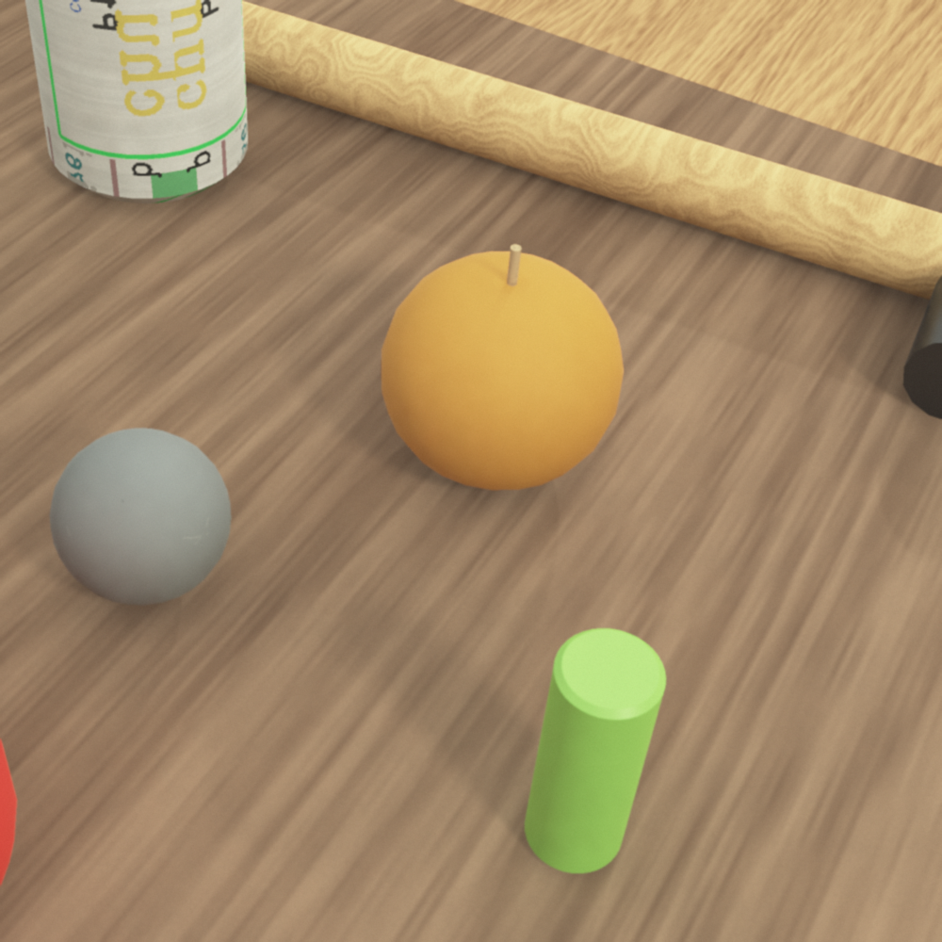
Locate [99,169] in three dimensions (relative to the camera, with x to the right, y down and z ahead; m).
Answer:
(-0.110, -0.089, 0.432)

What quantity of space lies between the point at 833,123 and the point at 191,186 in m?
1.59

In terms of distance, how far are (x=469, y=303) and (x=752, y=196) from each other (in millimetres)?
136

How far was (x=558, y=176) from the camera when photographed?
1.510 ft

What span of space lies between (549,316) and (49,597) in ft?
0.43

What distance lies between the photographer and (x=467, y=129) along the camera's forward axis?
0.46m

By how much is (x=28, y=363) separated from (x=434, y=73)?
0.16 meters

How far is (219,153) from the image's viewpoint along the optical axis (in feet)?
1.45

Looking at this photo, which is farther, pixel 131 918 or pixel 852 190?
pixel 852 190

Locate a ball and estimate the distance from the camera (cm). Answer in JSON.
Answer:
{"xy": [140, 516], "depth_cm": 31.0}

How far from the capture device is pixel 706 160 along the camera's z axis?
44.1 centimetres

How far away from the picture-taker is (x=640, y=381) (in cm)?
40.5

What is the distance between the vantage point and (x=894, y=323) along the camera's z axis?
432 millimetres

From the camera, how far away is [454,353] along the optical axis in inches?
13.19

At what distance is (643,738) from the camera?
267 millimetres

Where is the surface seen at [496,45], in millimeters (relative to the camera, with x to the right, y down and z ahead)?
(9, -154, 530)

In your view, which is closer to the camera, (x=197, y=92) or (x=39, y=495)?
(x=39, y=495)

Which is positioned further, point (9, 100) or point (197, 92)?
point (9, 100)
